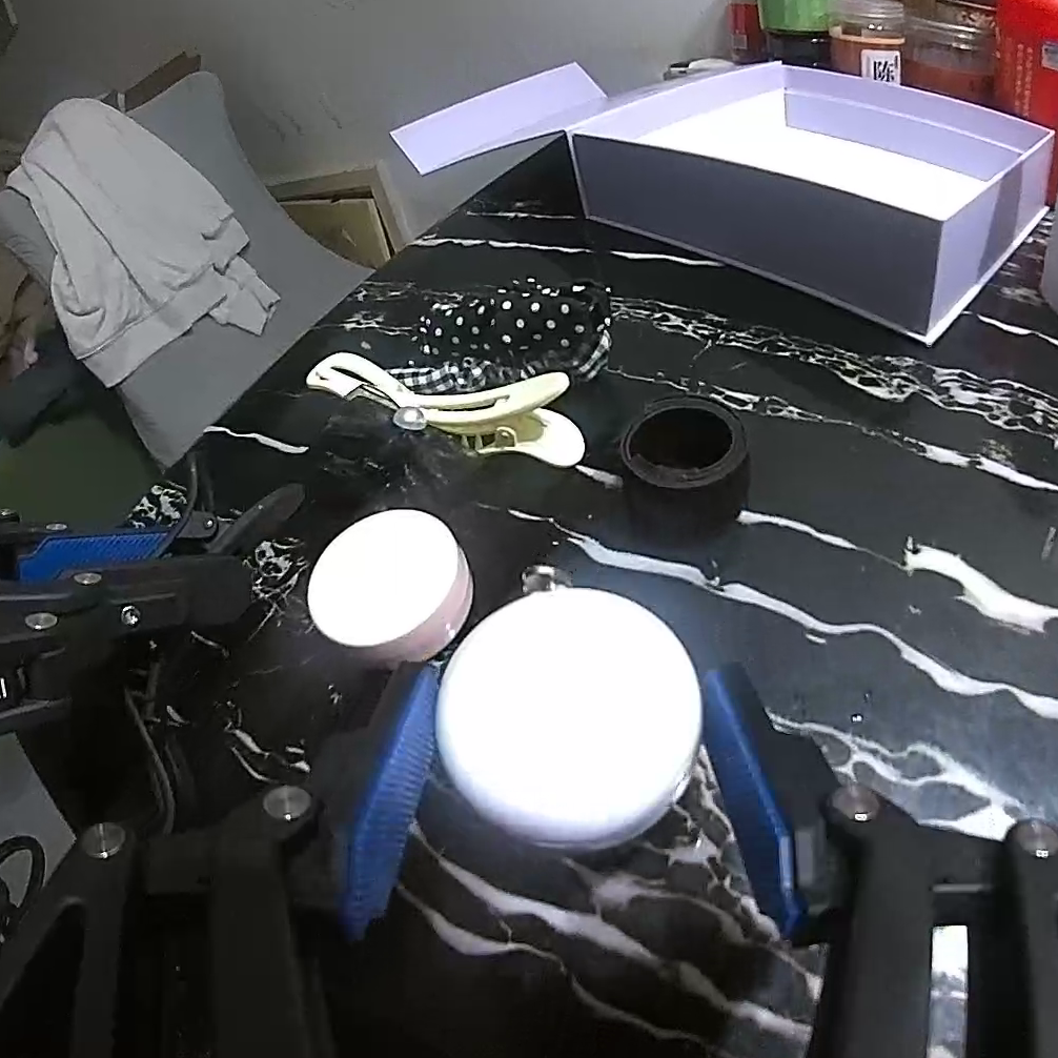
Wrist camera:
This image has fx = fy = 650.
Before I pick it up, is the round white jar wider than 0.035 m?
Yes
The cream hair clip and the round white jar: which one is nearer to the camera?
round white jar
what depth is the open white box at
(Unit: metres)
0.250
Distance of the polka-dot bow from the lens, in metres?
0.231
